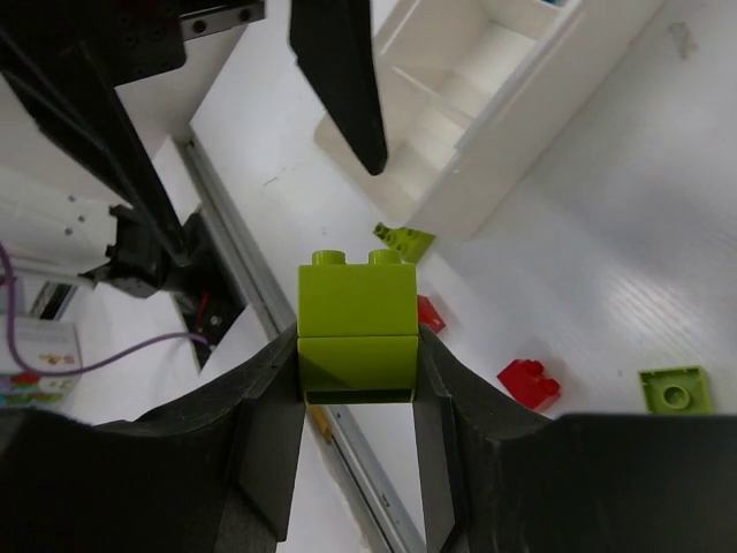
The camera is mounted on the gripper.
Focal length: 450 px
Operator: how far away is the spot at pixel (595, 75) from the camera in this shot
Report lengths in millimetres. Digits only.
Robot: 319
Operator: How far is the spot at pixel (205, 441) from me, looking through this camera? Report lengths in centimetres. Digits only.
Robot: 5.9
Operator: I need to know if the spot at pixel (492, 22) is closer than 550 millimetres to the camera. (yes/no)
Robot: yes
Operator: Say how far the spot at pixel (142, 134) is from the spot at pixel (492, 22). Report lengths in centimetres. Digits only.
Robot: 58.1
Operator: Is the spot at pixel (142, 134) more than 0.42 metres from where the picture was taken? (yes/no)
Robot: yes
